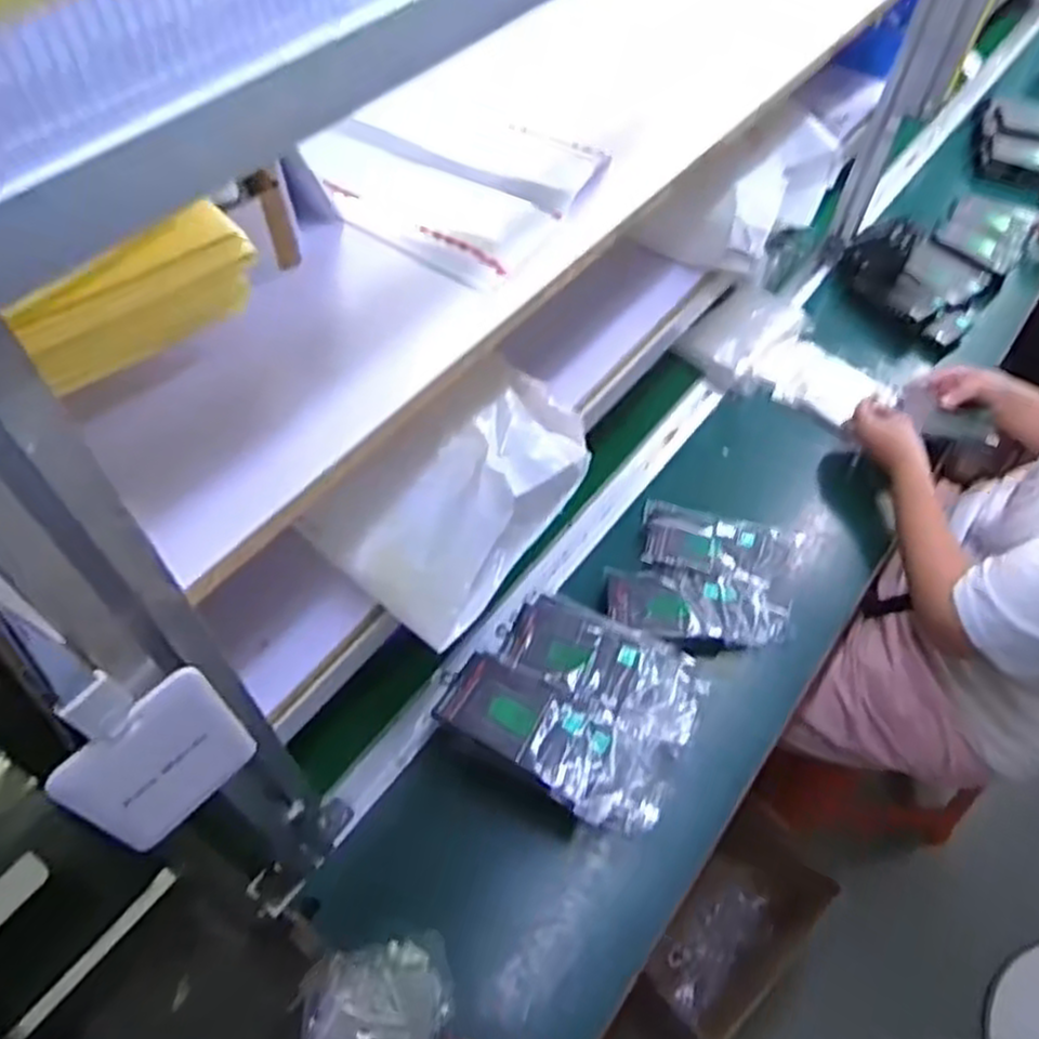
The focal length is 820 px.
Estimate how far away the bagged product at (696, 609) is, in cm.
97.1
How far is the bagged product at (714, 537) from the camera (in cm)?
102.7
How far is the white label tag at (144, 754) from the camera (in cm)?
36.3
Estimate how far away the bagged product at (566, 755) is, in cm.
81.1
